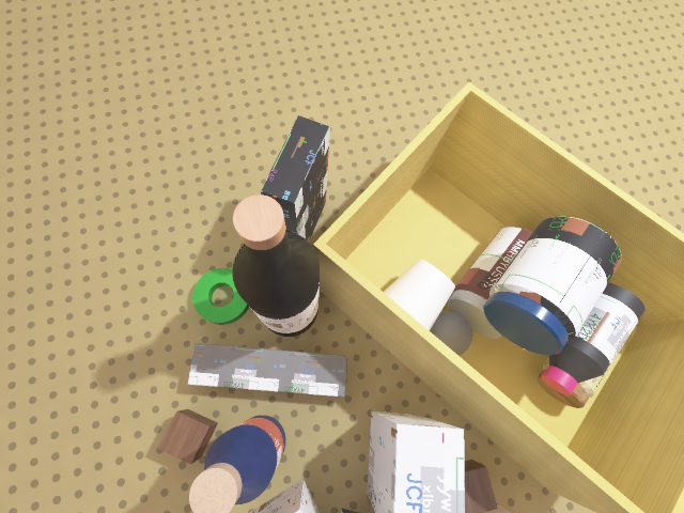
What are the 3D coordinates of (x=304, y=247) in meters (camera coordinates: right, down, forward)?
(-0.032, -0.008, 0.328)

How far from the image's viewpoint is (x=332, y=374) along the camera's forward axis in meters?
0.464

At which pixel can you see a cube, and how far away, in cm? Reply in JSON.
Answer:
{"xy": [187, 436], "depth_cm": 43.1}

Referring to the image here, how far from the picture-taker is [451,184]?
58.9 centimetres

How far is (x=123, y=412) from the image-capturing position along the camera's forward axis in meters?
0.471

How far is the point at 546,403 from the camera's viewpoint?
503 mm

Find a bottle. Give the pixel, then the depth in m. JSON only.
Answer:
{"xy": [238, 465], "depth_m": 0.283}

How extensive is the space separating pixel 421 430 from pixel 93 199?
20.46 inches

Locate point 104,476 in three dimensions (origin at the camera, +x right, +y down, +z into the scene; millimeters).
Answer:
(-272, 251, 450)

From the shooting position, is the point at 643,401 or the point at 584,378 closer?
the point at 584,378

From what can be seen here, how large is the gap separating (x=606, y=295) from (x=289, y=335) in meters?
0.351

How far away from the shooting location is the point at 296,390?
1.495 feet

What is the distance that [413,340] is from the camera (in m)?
0.384

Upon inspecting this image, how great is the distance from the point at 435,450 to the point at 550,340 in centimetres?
14.1

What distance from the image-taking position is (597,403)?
19.62 inches

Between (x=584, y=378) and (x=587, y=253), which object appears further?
(x=584, y=378)

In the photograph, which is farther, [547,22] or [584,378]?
[547,22]

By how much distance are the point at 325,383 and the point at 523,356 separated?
0.265 m

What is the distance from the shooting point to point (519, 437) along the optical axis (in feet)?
1.249

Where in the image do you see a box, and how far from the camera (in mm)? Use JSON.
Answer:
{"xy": [300, 176], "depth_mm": 380}
